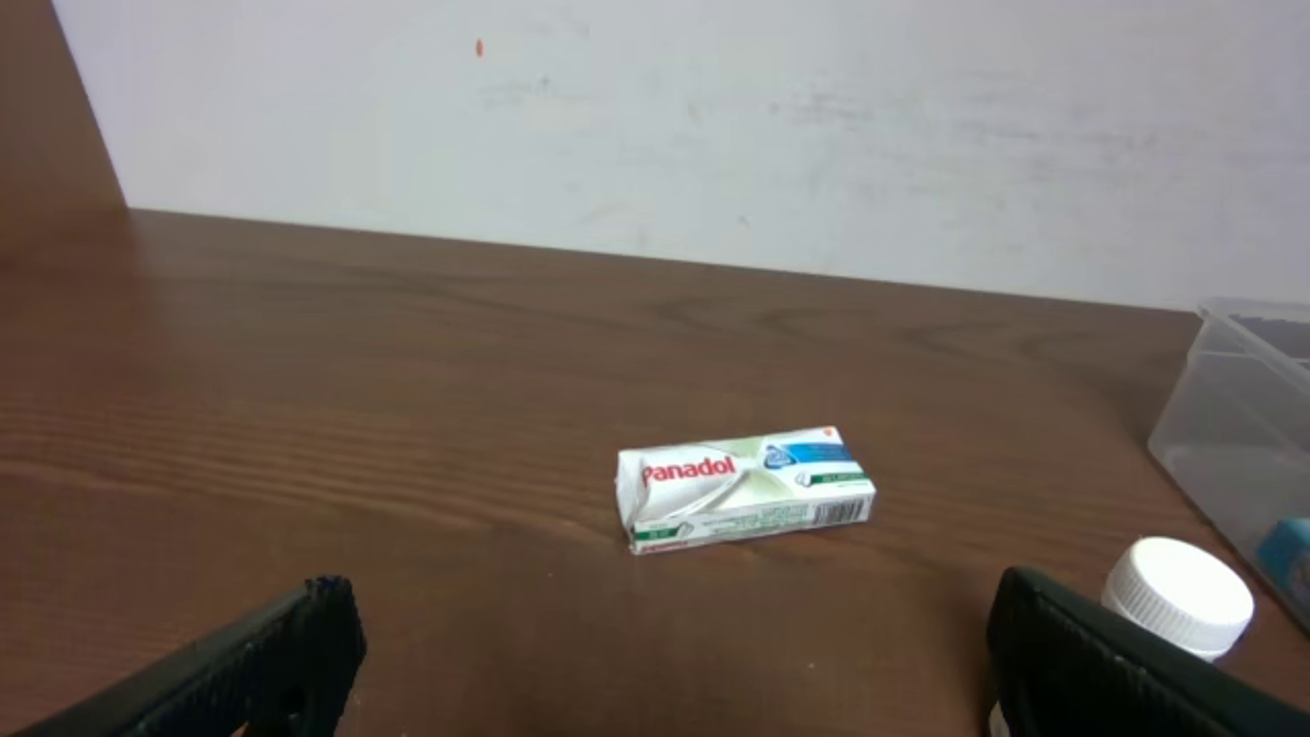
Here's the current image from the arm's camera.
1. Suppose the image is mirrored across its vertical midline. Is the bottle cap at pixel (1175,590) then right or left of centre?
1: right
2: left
2
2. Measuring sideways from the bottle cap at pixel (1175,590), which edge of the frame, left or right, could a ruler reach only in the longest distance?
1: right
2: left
2
